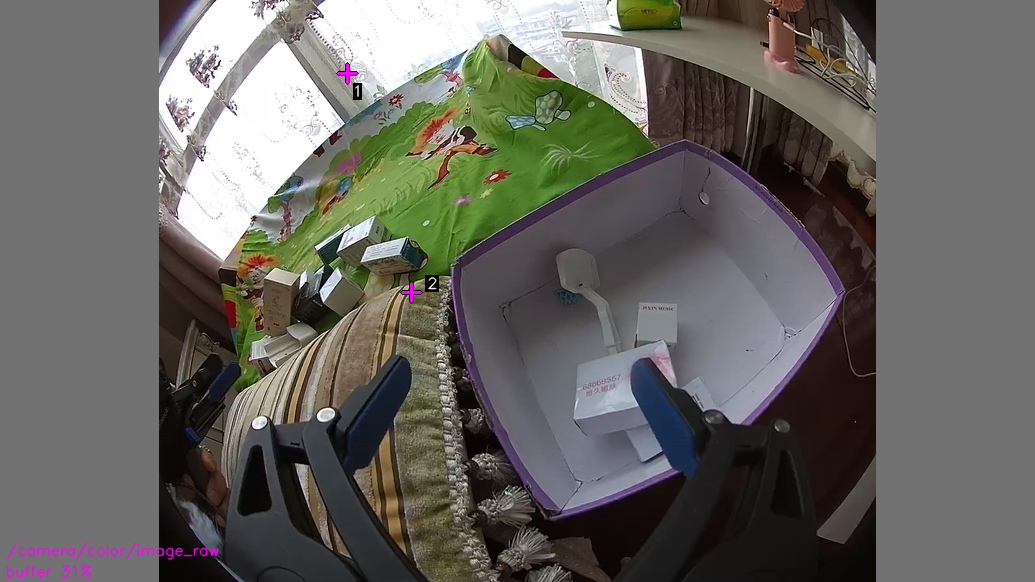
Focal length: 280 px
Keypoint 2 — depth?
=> 9.1 inches.
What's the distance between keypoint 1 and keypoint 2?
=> 28.5 inches.
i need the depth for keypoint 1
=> 18.8 inches.
